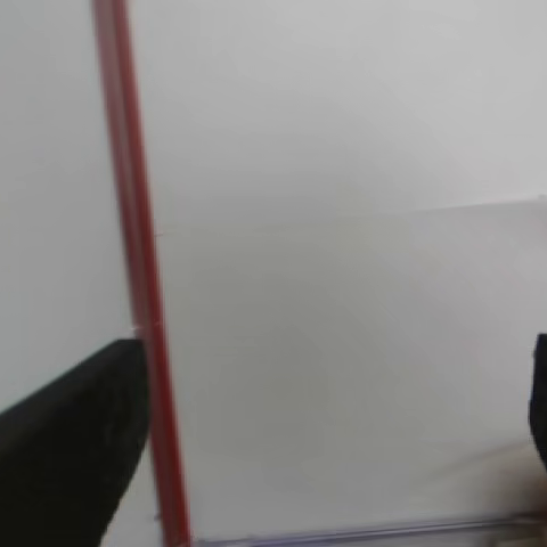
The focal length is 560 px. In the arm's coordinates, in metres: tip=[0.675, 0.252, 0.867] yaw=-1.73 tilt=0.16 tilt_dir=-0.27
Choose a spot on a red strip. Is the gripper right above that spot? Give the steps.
Red strip: pixel (112, 17)
Where the gripper would land: (333, 274)
Offset right in the picture ~ -0.071 m
Offset up in the picture ~ 0.088 m
Picture right, in the arm's axes = (cos(yaw), sin(yaw)) = (cos(-1.73), sin(-1.73)) = (-0.159, -0.987)
Picture up, in the arm's axes = (-sin(yaw), cos(yaw)) = (0.987, -0.159)
Move = offset right * picture right + offset up * picture up = -0.071 * (-0.159, -0.987) + 0.088 * (0.987, -0.159) = (0.098, 0.056) m
New position = tip + move = (0.675, 0.252) + (0.098, 0.056) = (0.773, 0.308) m
Length of the move = sqrt(0.098**2 + 0.056**2) = 0.113 m
Lined up (within 0.02 m)? 0.113 >= 0.02, so no
